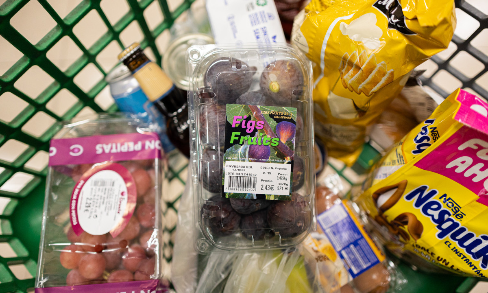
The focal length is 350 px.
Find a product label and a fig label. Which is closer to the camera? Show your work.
Product label: pixel (104, 149), depth ~ 37.5 cm
Fig label: pixel (259, 151), depth ~ 31.2 cm
Comparison: 31.2 < 37.5
Closer: fig label
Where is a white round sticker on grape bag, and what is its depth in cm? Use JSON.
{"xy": [103, 200], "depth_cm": 35.8}
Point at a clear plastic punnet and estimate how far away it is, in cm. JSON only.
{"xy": [251, 147], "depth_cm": 31.2}
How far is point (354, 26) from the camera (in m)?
0.302
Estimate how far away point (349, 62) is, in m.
0.314
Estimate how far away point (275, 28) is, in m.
0.374
